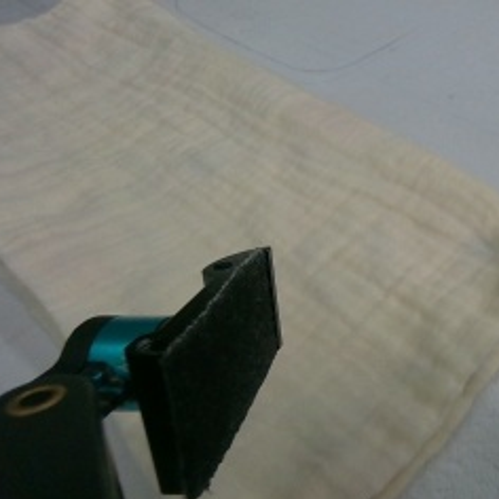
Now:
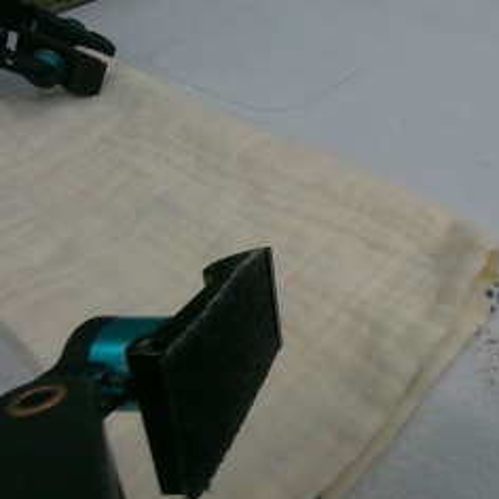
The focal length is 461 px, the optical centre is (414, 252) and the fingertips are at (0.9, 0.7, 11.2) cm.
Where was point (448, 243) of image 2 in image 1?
out of view
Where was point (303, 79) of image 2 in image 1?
[345, 40]
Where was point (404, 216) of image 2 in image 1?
[460, 199]
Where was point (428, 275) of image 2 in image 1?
[485, 266]
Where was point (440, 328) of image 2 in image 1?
out of view
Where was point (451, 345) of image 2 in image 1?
out of view
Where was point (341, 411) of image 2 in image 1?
[392, 406]
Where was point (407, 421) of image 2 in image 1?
[460, 423]
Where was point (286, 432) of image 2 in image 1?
[332, 425]
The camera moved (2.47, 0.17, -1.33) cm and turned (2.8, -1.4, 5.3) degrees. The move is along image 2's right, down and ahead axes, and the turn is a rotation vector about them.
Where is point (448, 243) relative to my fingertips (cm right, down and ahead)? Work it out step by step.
Match in image 1: out of view, so can't triangulate
Depth ~ 19.6 cm
Right of the camera = (x - centre x) * depth / focal length = (448 - 414) * 19.6 / 461 = 1.4 cm
Down from the camera = (y - centre y) * depth / focal length = (243 - 252) * 19.6 / 461 = -0.4 cm
From the fingertips = (right, down, depth) - fingertips = (1.4, -0.4, 19.6) - (0.9, 0.7, 11.2) = (0.5, -1.1, 8.4) cm
If I closed now, would that point be between the fingertips? no
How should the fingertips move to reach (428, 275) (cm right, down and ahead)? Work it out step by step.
Match in image 1: (485, 266)
Lens distortion: small
With the camera's turn undone = (485, 266) rotated by (-2.8, 1.4, -5.3) degrees = (499, 281)
Shift in x = 499 - 428 = 71 px
Pixels from centre = 499 - 414 = 85 px
Depth = (focal length * move right - pixels from centre * move ahead) / shift = (461 * 2.47 - 85 * (-1.33)) / 71 = (1138.67 - (-113.05)) / 71 = 1251.72 / 71 = 17.6 cm
Right of the camera = (x - centre x) * depth / focal length = (428 - 414) * 17.6 / 461 = 0.5 cm
Down from the camera = (y - centre y) * depth / focal length = (275 - 252) * 17.6 / 461 = 0.9 cm
From the fingertips = (right, down, depth) - fingertips = (0.5, 0.9, 17.6) - (0.9, 0.7, 11.2) = (-0.4, 0.2, 6.4) cm
If I closed now, would that point be between the fingertips? no
